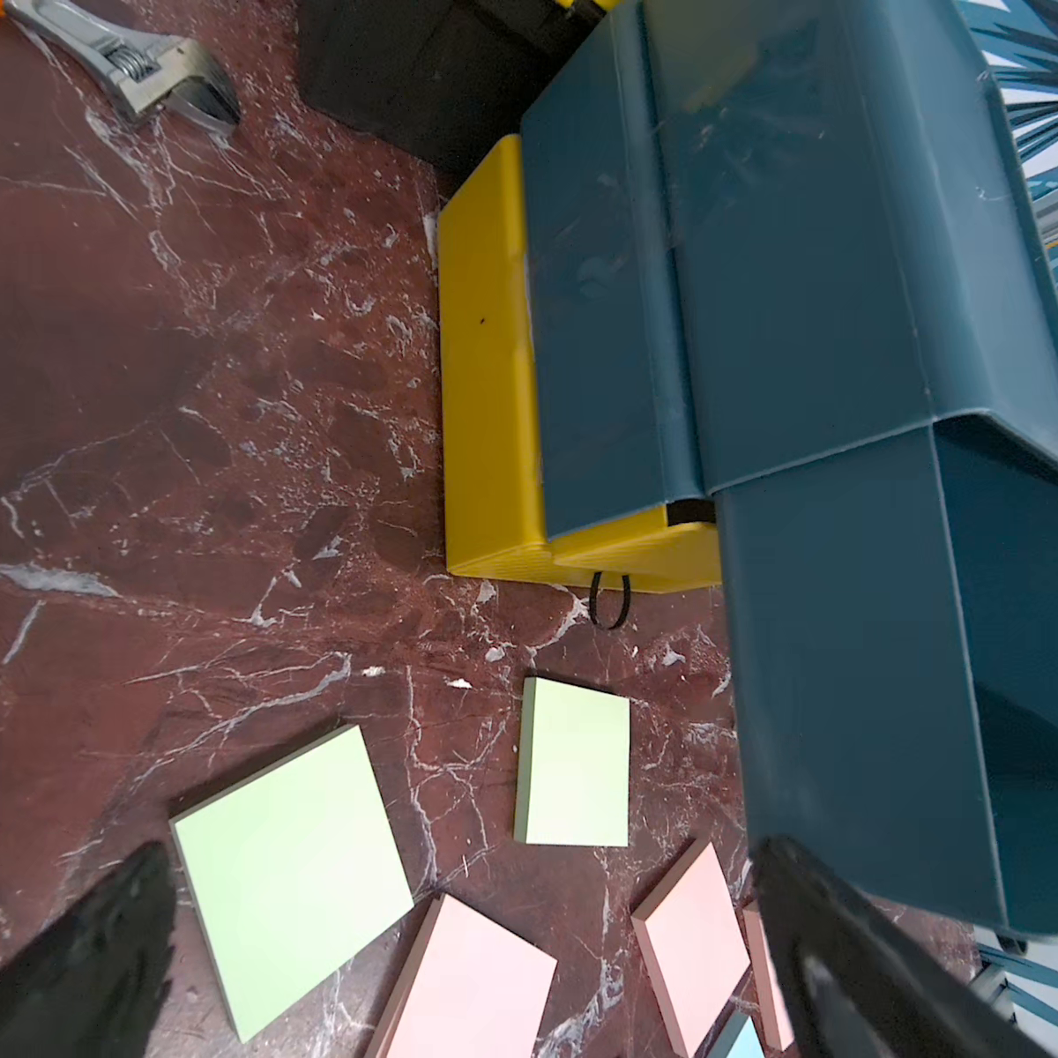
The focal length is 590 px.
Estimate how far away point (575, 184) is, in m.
0.256
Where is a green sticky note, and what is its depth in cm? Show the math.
Location: (287, 846)
Edge pixels: (199, 915), (397, 852)
Size in the image = √((397 - 199)² + (915 - 852)²) = 208 px
Real size ≈ 7.9 cm
Depth = focal length × real size / size in the image = 590 × 7.9 / 208 = 22.4 cm
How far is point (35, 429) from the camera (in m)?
0.219
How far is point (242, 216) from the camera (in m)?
0.287
